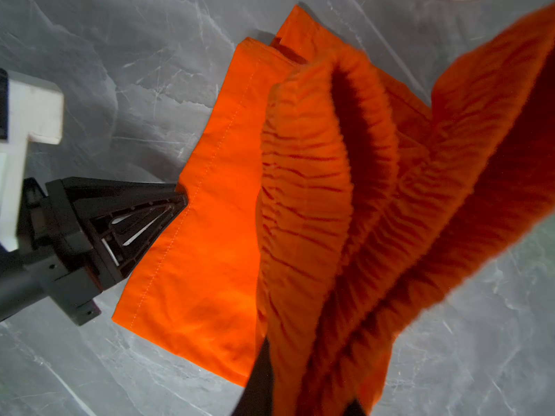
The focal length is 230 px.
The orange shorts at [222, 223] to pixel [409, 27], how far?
0.251 metres
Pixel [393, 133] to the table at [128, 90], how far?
0.247 metres
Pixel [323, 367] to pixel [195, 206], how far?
0.200 metres
